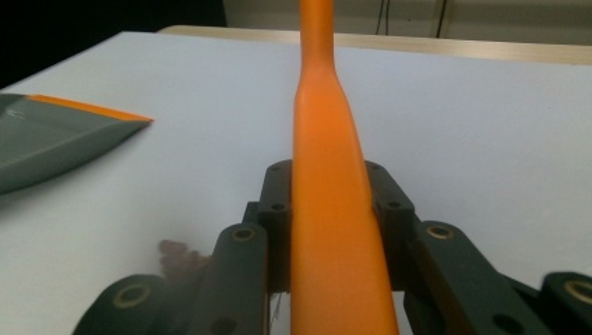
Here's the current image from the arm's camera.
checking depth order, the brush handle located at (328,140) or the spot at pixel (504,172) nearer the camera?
The brush handle located at (328,140)
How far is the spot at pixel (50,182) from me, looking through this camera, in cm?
Roughly 22.8 cm
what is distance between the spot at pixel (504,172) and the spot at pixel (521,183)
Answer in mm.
Roughly 11 mm
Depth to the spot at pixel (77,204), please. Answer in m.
Roughly 0.207 m
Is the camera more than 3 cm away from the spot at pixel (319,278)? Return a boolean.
True
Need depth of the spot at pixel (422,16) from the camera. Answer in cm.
Roughly 122.9 cm
